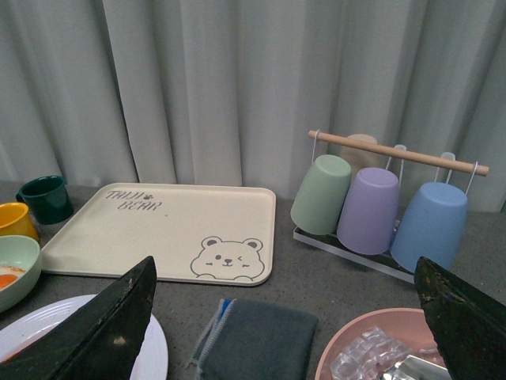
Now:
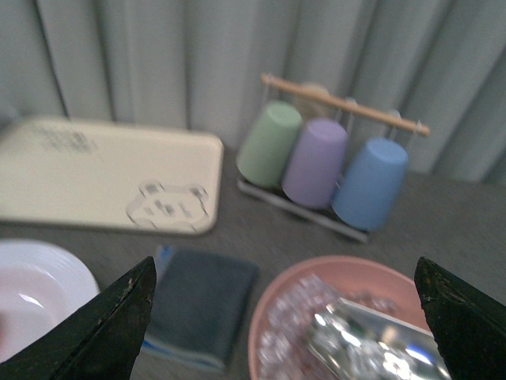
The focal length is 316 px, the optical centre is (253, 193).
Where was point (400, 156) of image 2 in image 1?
[458, 198]
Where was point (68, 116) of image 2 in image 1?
[139, 181]
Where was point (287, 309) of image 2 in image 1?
[351, 366]
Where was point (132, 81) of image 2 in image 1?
[193, 146]
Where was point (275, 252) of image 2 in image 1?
[335, 303]
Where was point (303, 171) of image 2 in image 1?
[356, 219]
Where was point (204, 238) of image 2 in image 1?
[262, 290]
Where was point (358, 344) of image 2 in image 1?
out of view
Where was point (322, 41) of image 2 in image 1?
[365, 94]
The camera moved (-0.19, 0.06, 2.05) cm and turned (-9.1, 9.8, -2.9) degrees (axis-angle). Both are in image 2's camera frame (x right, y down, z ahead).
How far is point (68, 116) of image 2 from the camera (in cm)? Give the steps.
In image 1: (139, 181)
Lens distortion: small
With the camera's turn undone = (139, 181) rotated by (9.1, -9.8, 2.9) degrees = (72, 119)
Parallax in x = 72 - 68 = 4 px, too small to triangulate
Depth ≈ 61.4 cm
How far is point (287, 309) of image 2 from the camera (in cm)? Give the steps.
In image 1: (351, 366)
Lens distortion: small
With the camera's turn undone = (351, 366) rotated by (9.1, -9.8, 2.9) degrees = (283, 304)
Parallax in y = 304 - 309 = -5 px, too small to triangulate
Depth ≈ 30.0 cm
